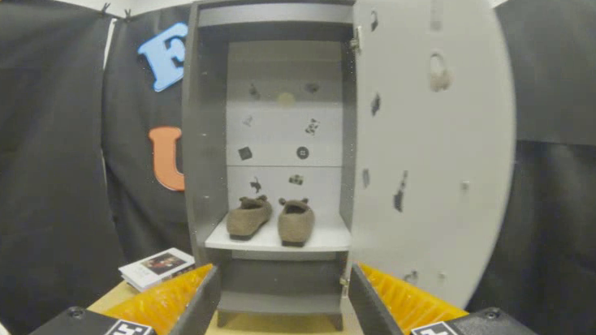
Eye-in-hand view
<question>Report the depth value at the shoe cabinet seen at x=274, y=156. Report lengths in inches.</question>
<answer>Maybe 31.6 in.</answer>
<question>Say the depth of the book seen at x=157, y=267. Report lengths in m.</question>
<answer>Roughly 0.721 m.</answer>
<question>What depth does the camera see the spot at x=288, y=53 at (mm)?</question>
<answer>Estimated at 761 mm.</answer>
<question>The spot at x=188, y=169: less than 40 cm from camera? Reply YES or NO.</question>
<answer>NO.</answer>
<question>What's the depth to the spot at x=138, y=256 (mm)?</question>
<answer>1050 mm or so.</answer>
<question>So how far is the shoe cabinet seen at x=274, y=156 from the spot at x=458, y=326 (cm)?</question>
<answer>I'd say 75.4 cm.</answer>
